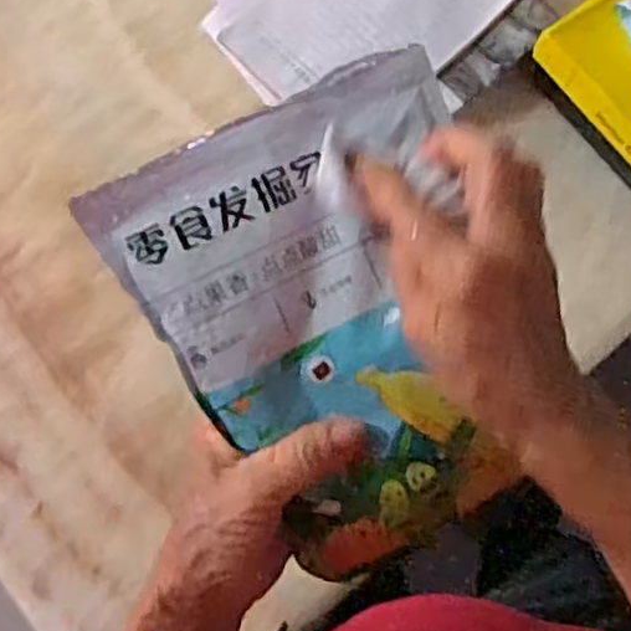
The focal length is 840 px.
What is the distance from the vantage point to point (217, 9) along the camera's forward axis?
880 millimetres

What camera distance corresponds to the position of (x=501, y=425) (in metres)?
0.34

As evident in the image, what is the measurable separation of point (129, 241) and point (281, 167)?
74 millimetres

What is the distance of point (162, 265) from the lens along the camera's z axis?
379 millimetres

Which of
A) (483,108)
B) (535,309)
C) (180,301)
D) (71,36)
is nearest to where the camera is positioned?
(535,309)

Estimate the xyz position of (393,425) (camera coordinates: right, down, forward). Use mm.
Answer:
(36, 50, 385)

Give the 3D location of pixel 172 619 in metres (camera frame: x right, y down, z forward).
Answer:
(-0.060, 0.130, 0.385)

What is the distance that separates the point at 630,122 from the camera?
753 mm

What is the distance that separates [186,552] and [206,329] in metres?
0.10

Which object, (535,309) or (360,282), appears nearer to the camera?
(535,309)

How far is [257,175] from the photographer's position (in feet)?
1.25

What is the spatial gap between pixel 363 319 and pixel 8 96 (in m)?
0.65

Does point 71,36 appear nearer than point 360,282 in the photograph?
No

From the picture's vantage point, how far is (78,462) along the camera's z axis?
82.5cm

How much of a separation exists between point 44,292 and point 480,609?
0.54 metres

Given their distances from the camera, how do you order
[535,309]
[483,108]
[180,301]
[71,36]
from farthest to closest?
[71,36], [483,108], [180,301], [535,309]

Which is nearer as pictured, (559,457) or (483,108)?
(559,457)

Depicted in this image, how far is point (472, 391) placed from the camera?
1.101ft

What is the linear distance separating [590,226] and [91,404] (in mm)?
506

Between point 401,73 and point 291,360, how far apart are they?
14.3 centimetres

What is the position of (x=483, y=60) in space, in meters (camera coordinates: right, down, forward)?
(0.170, -0.259, 0.822)

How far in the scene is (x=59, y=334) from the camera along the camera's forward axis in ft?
2.77

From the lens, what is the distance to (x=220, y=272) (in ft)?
1.24
